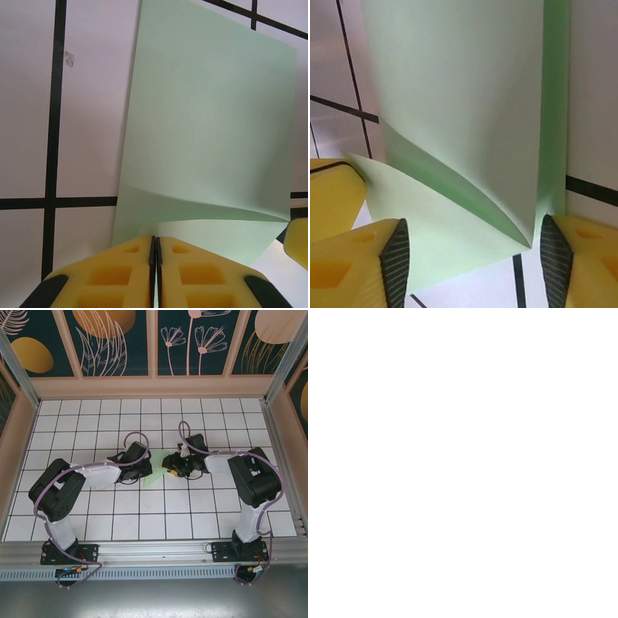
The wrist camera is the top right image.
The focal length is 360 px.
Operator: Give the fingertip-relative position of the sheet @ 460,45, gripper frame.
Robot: 0.4 centimetres to the left; 4.1 centimetres up; 3.3 centimetres forward.
